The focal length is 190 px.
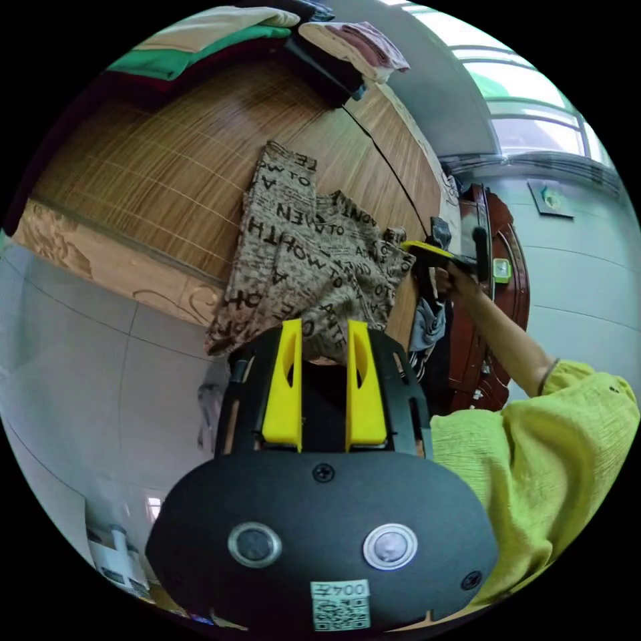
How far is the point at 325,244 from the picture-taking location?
16.34 inches

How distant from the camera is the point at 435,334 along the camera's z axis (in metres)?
0.852

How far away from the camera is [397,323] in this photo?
71.7 cm

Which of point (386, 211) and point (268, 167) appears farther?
point (386, 211)

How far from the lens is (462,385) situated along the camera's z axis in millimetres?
1023

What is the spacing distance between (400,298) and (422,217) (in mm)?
528

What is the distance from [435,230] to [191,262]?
1210 millimetres

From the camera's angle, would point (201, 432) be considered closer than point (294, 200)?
No

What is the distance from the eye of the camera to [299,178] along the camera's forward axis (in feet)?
1.150

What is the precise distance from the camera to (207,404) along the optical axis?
0.713 m

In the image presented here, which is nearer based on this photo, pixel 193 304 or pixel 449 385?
pixel 193 304

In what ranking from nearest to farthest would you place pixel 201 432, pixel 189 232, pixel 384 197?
pixel 189 232 < pixel 384 197 < pixel 201 432

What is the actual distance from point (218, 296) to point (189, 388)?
2.317 feet

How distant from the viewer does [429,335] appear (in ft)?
2.740

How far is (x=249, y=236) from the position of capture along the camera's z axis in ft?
0.936

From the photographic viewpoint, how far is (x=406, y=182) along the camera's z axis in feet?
2.279

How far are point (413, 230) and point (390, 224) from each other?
23.1 centimetres

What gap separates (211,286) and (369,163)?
0.659m

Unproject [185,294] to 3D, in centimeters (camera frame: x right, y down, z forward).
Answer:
(-25.7, -5.8, 28.9)

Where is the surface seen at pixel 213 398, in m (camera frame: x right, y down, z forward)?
(-0.503, 0.324, 0.730)

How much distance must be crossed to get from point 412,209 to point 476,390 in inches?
47.40

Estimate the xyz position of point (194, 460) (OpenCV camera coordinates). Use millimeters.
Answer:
(-718, 740, 731)

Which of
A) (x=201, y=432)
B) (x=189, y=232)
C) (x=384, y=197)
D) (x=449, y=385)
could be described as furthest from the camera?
(x=449, y=385)
